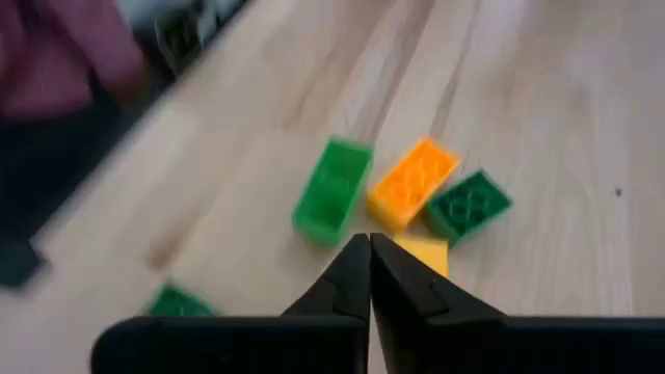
<question>Please report the distance between the lens and the small green plastic building brick at <474, 202>.
Options: 42 centimetres | 22 centimetres | 80 centimetres | 12 centimetres</question>
<answer>22 centimetres</answer>
<question>How much lateral travel brings the tool tip in line with the small green plastic building brick at <474, 202>?
Options: 8 centimetres left | 8 centimetres right</question>
<answer>8 centimetres right</answer>
